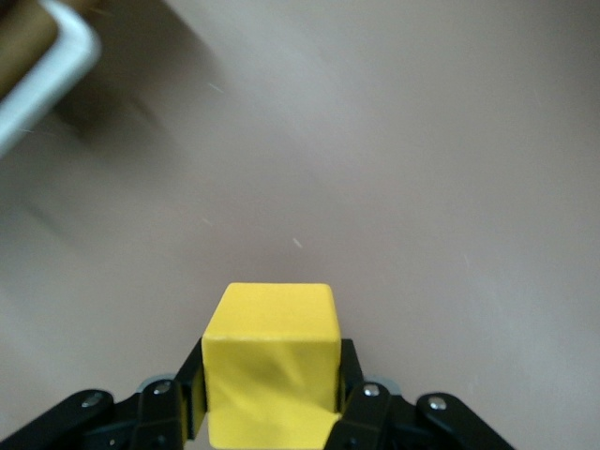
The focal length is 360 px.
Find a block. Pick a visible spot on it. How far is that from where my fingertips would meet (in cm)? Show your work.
Where the fingertips would meet: at (278, 358), depth ≈ 16.4 cm
Block: at (272, 339), depth ≈ 13.0 cm
Ahead = object depth - fingertip depth = 13.0 - 16.4 = -3.4 cm
Right of the fingertips ≈ 0.0 cm
Down from the fingertips ≈ -1.9 cm
Straight-line distance = √(ahead² + right² + down²) = √((-3.4)² + 0.0² + (-1.9)²) = 3.9 cm
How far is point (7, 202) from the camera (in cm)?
40.3
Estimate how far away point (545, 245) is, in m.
0.404
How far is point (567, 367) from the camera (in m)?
0.422
